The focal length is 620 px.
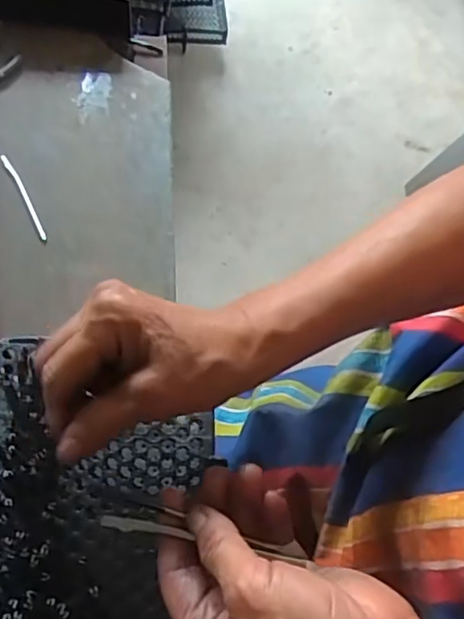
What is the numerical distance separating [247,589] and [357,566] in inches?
5.80

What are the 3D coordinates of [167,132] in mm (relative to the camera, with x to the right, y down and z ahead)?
(-64, -175, 613)

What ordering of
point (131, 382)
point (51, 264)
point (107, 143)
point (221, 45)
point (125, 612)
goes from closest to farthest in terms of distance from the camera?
point (131, 382)
point (125, 612)
point (51, 264)
point (107, 143)
point (221, 45)

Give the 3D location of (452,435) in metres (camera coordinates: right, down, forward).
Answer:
(0.117, 0.068, 0.340)

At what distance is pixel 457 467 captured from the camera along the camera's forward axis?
32.2 centimetres

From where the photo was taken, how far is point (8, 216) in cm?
54.4

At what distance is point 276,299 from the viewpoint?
0.339 metres

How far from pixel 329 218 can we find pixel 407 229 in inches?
38.36

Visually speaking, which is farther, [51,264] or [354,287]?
[51,264]

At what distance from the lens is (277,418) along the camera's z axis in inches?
18.17

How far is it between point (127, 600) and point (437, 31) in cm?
156.4

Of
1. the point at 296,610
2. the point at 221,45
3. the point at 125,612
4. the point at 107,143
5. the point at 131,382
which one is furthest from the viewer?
the point at 221,45

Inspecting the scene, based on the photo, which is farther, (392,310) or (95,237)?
(95,237)

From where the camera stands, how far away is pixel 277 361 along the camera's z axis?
0.325 m

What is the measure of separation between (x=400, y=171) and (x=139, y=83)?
2.722ft

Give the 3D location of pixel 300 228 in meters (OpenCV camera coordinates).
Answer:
(0.139, -0.166, 1.294)

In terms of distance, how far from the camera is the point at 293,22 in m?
1.512

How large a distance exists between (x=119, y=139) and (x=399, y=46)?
3.730 feet

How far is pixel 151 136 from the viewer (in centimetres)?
61.0

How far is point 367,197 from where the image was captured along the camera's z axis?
1325 millimetres

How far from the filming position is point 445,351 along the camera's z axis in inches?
17.79

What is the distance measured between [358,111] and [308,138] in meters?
0.143
